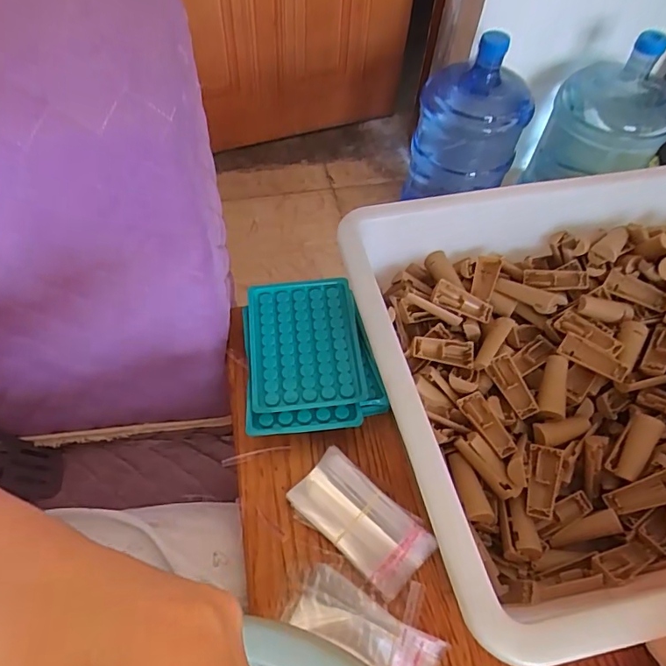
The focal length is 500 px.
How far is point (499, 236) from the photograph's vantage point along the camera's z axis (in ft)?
1.452

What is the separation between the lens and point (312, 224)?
1267 mm

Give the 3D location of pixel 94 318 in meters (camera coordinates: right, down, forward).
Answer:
(-0.193, -0.011, 0.396)

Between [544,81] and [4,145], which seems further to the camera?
[544,81]

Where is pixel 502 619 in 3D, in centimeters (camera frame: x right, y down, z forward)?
(8.3, 14.1, 24.6)

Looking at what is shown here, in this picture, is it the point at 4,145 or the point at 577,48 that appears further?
the point at 577,48

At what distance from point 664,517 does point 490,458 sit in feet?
0.418

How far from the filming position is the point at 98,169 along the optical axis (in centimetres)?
31.4

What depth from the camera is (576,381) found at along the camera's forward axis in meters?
0.391

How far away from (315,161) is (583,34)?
2.206 feet

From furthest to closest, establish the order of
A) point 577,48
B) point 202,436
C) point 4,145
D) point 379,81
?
point 379,81
point 577,48
point 202,436
point 4,145

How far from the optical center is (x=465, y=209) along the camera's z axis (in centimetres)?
41.5

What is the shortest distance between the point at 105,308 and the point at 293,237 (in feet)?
3.008

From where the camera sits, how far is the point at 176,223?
13.63 inches

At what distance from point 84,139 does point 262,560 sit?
0.317 m

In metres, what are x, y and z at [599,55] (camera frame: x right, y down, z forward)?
(0.560, -0.583, 1.101)

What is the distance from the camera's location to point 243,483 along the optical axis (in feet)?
1.319

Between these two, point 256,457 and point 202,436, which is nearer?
point 256,457

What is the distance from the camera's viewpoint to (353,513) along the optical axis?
374 mm

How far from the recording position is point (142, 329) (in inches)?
16.16

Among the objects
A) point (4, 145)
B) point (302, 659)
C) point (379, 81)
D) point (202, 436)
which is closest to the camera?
point (302, 659)

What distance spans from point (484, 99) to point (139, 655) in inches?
42.10

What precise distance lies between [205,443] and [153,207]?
284mm
